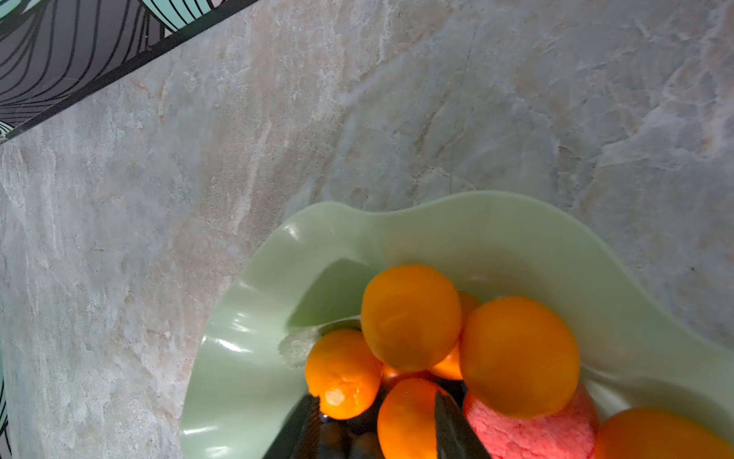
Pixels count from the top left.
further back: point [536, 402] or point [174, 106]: point [174, 106]
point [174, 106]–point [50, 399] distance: 0.379 metres
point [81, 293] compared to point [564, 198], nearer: point [564, 198]
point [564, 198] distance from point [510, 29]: 0.076 metres
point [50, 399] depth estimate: 0.366 metres
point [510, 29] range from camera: 0.138 metres
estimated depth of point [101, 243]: 0.302 metres
